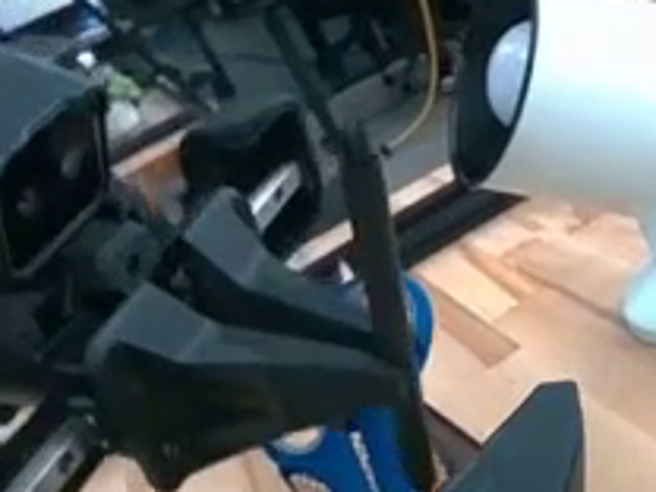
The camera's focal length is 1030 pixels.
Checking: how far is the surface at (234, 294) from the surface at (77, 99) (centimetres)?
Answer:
roughly 6.8cm
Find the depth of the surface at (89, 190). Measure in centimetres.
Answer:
Around 32.0cm.
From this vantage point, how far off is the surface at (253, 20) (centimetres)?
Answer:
Depth: 443.1cm.
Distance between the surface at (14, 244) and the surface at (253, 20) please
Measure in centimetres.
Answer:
Close to 424.3cm.
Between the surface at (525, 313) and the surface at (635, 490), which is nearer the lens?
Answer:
That's the surface at (635, 490).
